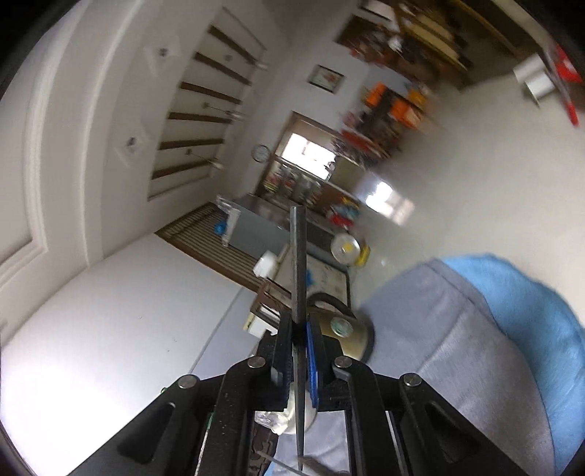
> How much distance separates the camera from pixel (407, 133)? Round it.
3.1 m
> How far off is pixel (373, 261) from pixel (407, 133)? Round it.
2.6 m
> Depth-wise, pixel (214, 114) or pixel (239, 137): which comes first?
Pixel (214, 114)
